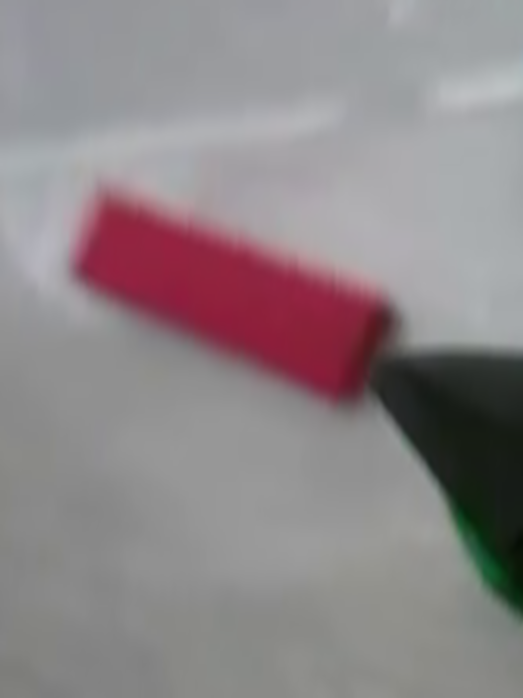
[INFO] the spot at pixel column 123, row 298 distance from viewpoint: 24 centimeters
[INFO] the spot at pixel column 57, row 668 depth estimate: 25 centimeters
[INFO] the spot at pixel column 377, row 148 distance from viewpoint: 23 centimeters
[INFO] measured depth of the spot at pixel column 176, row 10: 26 centimeters
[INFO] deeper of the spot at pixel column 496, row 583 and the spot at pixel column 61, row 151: the spot at pixel column 61, row 151
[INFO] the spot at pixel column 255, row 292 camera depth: 22 centimeters
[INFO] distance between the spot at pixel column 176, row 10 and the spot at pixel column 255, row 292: 8 centimeters
